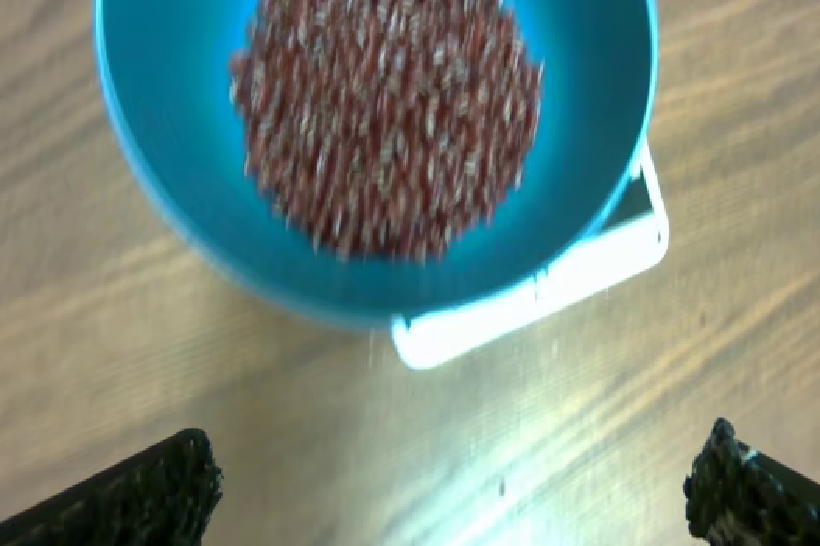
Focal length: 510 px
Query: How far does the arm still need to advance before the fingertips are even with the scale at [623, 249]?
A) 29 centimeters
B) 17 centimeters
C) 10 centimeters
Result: B) 17 centimeters
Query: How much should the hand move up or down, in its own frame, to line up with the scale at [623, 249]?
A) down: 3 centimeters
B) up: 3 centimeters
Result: A) down: 3 centimeters
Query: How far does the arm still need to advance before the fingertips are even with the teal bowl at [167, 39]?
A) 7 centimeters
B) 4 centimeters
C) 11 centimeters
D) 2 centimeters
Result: C) 11 centimeters
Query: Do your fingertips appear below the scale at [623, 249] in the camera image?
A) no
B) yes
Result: B) yes
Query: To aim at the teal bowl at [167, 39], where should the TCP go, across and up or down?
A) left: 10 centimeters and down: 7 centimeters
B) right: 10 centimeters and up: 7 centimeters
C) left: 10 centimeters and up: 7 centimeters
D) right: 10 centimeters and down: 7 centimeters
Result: C) left: 10 centimeters and up: 7 centimeters
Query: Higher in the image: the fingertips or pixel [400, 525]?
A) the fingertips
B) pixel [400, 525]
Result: A) the fingertips
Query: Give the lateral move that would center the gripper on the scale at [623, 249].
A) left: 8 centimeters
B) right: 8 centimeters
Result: B) right: 8 centimeters
